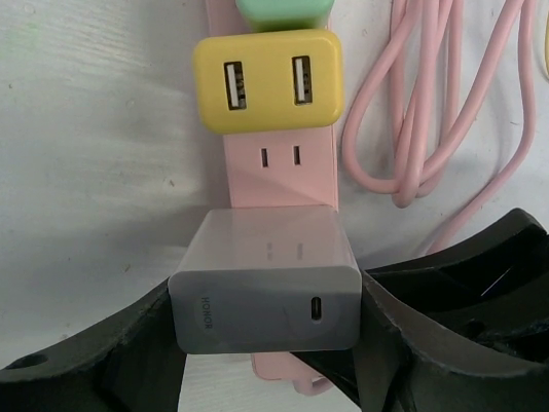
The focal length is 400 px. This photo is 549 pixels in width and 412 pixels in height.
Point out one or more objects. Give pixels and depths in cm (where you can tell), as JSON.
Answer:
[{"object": "yellow adaptor", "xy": [267, 80], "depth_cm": 12.4}, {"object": "plug", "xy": [263, 293], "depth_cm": 11.2}, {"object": "pink socket strip", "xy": [280, 170], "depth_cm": 15.9}, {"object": "pink cord", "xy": [422, 114]}]

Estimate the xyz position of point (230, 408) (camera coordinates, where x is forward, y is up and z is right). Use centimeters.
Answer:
(21.4, -10.8, -2.3)

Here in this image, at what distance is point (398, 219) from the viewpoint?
0.245 m

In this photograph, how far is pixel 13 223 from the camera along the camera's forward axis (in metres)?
0.147

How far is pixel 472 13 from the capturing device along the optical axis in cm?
24.0

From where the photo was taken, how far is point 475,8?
0.240 meters

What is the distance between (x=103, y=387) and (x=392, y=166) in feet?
0.643

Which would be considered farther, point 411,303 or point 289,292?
point 411,303

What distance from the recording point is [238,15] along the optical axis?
0.156 m

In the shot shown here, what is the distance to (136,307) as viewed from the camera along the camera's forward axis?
4.19 inches

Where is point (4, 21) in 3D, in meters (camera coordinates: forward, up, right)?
(0.133, 0.060, -0.087)

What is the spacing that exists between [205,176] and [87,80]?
2.28 inches

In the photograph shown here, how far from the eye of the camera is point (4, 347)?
0.506 feet

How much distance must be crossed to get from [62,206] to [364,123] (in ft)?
0.491

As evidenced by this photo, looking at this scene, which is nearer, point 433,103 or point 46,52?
point 46,52

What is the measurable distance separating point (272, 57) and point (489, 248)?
0.134 metres

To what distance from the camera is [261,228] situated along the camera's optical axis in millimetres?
141

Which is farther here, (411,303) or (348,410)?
(348,410)
